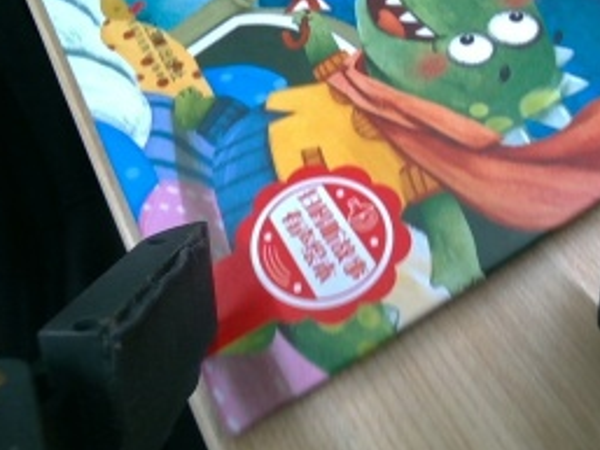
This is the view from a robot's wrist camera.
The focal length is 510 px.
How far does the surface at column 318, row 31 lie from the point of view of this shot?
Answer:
5.5 inches.
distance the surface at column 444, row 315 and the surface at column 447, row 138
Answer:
1.8 inches.
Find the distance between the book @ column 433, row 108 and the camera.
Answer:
5.0 inches.
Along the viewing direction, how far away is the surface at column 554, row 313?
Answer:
3.8 inches.
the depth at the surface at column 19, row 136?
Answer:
9.5 inches.
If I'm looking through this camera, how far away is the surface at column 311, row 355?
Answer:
4.1 inches.
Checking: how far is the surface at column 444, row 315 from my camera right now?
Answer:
4.0 inches.
